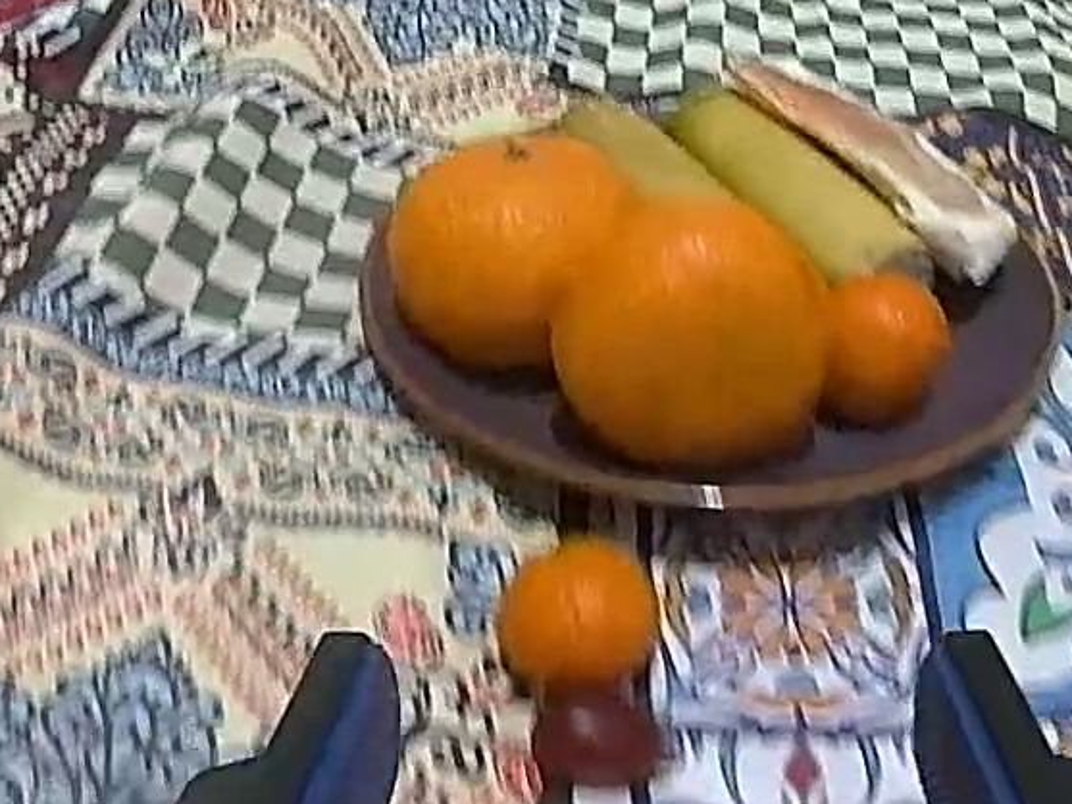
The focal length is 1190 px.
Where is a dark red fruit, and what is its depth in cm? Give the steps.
Position in the image: (597, 733)
Endpoints: (532, 748), (662, 731)
Apparent size = sqrt((662 - 532)^2 + (748 - 731)^2) = 131 px
Physical size ≈ 2.6 cm
Depth = focal length * physical size / apparent size = 1190 * 2.6 / 131 = 23.6 cm
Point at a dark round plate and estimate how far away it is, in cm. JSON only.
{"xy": [965, 408], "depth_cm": 29.0}
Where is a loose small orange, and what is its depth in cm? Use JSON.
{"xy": [574, 608], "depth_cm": 23.0}
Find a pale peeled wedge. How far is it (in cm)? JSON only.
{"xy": [884, 166], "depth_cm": 33.2}
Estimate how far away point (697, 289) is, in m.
0.25
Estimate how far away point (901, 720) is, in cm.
24.3
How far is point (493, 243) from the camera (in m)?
0.28
